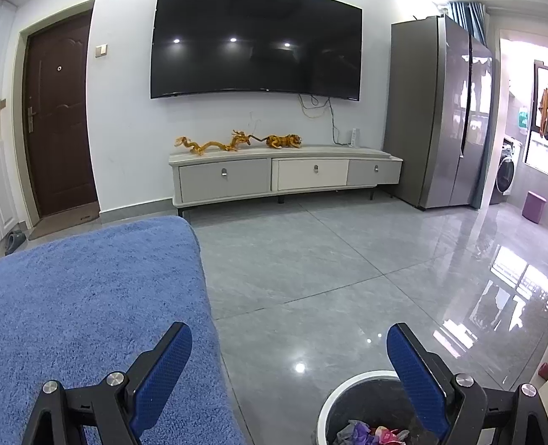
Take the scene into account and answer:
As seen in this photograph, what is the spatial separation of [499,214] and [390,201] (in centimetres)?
154.3

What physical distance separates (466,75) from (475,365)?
217.3 centimetres

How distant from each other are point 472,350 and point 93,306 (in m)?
1.11

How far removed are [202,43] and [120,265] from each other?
1.60 m

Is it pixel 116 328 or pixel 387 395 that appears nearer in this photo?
pixel 116 328

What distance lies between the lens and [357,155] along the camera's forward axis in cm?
184.6

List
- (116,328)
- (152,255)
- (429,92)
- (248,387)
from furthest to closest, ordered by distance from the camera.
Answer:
(429,92) → (248,387) → (152,255) → (116,328)

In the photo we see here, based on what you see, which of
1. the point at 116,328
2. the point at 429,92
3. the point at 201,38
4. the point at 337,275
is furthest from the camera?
the point at 429,92

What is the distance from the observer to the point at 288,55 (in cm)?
157.1

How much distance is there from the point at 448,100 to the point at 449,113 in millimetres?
109

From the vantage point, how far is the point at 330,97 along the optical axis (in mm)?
1806

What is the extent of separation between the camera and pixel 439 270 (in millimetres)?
1155

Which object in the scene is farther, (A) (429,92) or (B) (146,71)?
(A) (429,92)

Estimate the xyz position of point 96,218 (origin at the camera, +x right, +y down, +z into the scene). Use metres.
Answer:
(-1.438, -0.074, 1.752)

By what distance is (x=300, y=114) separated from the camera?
1.85 metres

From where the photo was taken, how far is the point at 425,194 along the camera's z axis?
6.040ft

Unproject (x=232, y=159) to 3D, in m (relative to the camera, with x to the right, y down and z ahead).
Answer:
(-0.253, -0.390, 1.543)

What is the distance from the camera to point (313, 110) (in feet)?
6.15

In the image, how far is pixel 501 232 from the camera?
1.67 m

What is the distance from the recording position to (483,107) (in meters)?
1.66

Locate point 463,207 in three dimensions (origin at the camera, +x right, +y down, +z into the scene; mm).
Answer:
(1912, -217, 2138)

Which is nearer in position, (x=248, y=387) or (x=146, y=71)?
(x=248, y=387)

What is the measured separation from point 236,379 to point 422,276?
980 millimetres
